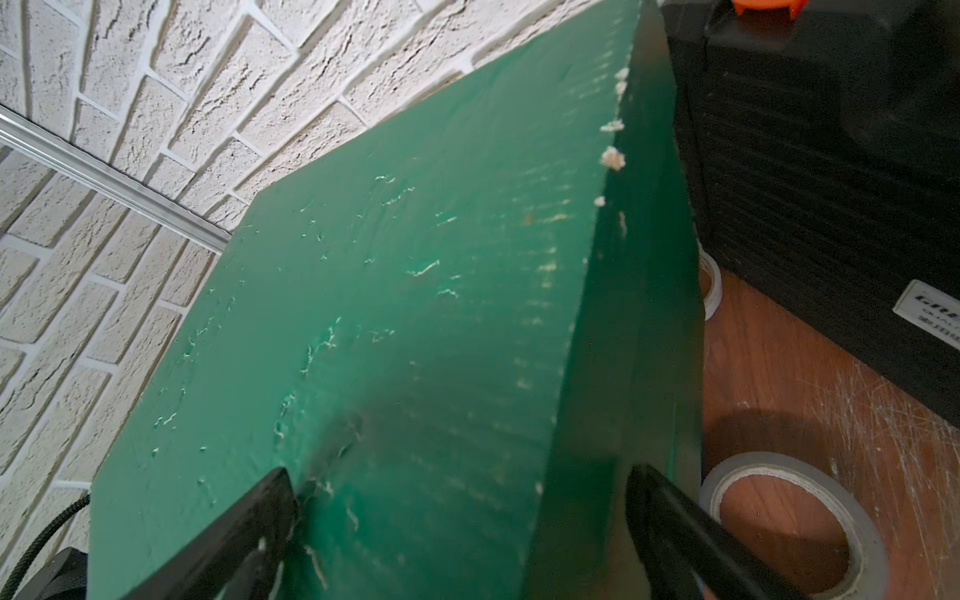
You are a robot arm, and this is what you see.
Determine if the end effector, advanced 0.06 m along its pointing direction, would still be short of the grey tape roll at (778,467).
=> yes
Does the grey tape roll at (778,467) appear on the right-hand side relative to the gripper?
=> yes
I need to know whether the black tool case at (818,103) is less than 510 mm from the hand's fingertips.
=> yes
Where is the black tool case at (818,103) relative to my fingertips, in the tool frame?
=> right: 0.162 m, up: 0.093 m and forward: 0.115 m
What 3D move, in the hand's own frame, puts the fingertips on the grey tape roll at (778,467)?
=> right: 0.235 m, down: 0.134 m and forward: 0.113 m
